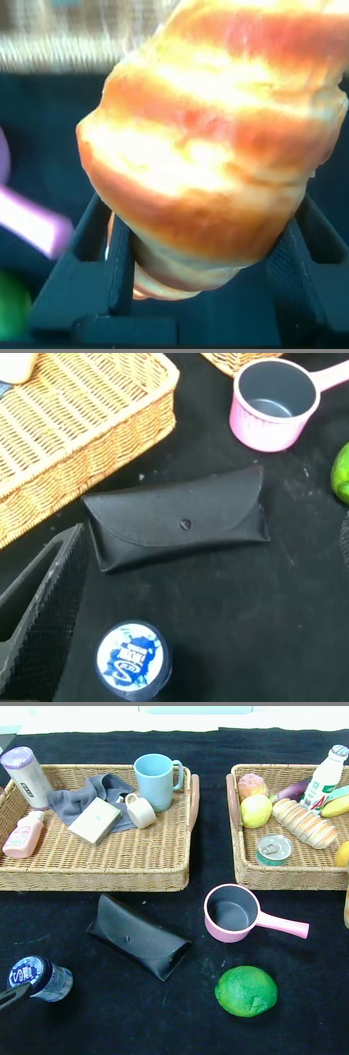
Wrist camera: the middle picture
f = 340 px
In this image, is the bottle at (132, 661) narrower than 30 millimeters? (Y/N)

N

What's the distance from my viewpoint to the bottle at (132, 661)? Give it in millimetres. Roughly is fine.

approximately 211 millimeters

